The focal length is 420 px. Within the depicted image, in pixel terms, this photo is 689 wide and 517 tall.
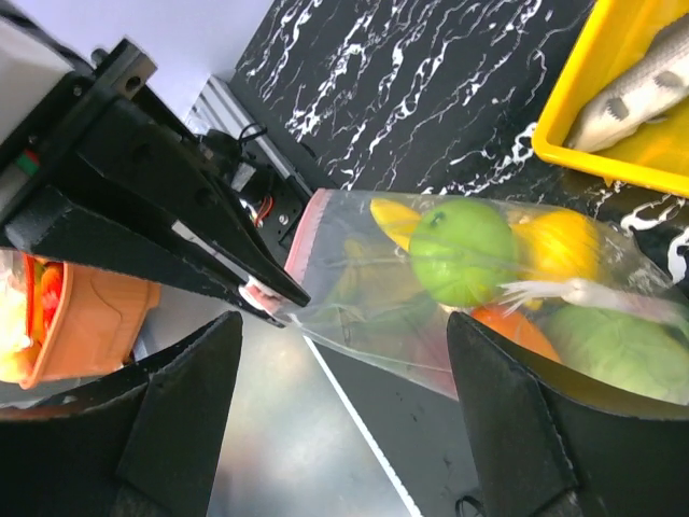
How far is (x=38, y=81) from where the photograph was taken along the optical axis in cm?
12.0

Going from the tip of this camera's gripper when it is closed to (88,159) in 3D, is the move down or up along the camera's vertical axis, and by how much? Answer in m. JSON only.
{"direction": "up", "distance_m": 0.051}

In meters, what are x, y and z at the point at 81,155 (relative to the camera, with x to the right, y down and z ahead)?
(-0.082, -0.033, 0.127)

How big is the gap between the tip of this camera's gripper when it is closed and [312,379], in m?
0.422

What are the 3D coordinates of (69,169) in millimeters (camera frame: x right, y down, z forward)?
(-87, -29, 131)

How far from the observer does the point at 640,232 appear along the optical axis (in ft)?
1.164

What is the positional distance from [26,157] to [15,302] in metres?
0.735

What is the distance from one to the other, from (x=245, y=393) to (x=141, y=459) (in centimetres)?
57.9

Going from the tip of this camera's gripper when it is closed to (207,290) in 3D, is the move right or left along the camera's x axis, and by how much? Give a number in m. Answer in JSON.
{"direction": "left", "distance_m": 0.059}

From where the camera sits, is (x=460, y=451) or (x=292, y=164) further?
(x=292, y=164)

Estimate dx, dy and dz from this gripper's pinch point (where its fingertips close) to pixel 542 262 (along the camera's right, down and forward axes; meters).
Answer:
(0.140, -0.020, 0.150)

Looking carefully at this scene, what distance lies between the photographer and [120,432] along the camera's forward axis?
2.73 inches

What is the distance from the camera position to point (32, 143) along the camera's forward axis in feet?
0.415

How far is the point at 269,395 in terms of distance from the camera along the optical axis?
0.591 meters

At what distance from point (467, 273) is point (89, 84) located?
239 mm

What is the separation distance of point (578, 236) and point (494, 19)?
11.61 inches

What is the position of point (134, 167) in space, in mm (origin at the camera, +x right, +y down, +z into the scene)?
(-69, -31, 135)

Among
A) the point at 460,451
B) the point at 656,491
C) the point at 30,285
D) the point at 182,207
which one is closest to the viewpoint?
the point at 656,491

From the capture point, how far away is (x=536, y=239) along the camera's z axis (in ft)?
1.004

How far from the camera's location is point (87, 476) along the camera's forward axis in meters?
0.062

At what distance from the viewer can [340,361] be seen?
0.525 metres

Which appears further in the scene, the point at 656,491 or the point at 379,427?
the point at 379,427

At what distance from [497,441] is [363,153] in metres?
0.488

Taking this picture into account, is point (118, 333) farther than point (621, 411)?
Yes

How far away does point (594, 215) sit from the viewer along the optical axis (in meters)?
0.377

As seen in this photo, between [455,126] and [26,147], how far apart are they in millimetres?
428

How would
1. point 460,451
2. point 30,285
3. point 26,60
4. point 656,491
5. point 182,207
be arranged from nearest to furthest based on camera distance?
point 656,491 → point 26,60 → point 182,207 → point 460,451 → point 30,285
